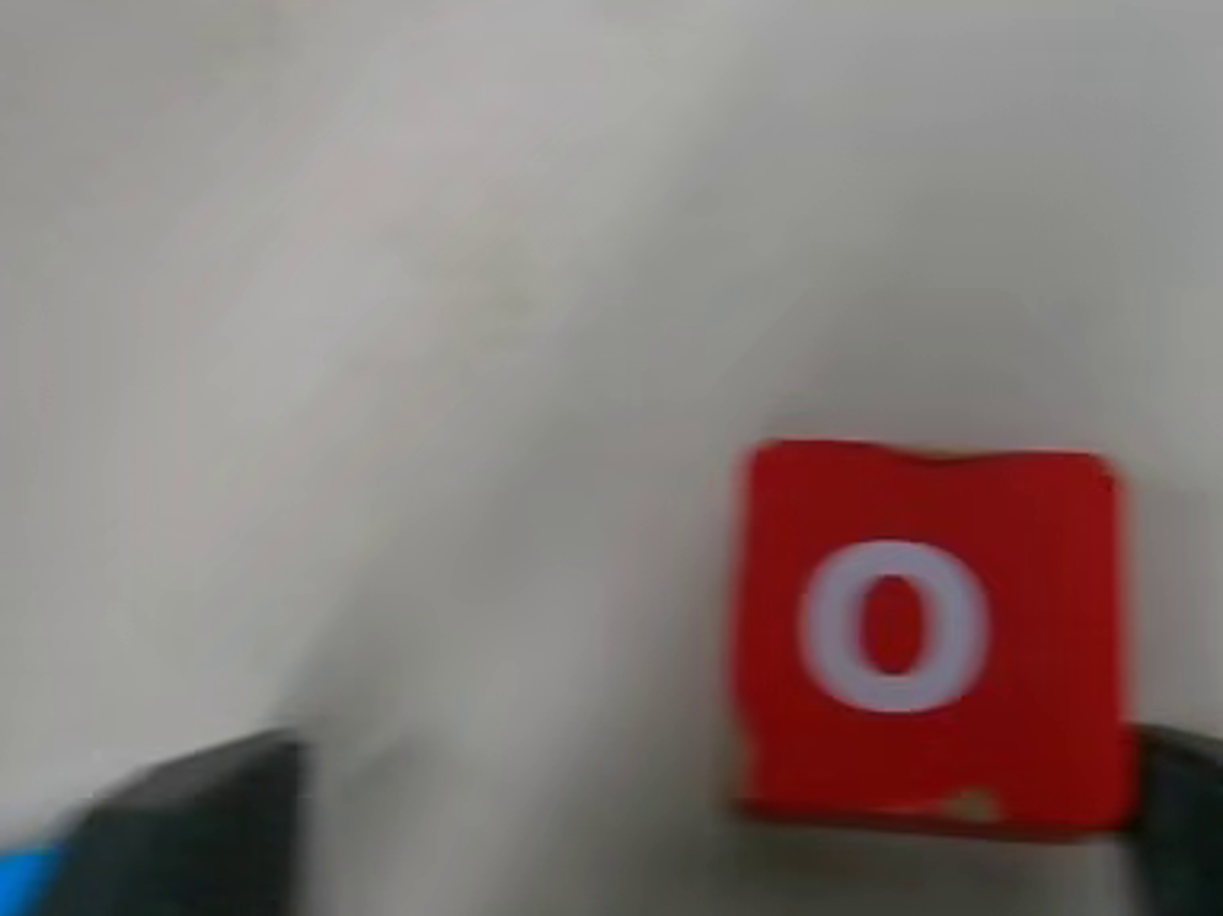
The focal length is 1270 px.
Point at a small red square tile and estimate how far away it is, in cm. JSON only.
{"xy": [927, 611], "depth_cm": 9.8}
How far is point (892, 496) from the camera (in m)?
0.10
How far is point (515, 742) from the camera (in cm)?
10.8
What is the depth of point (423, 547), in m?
0.11
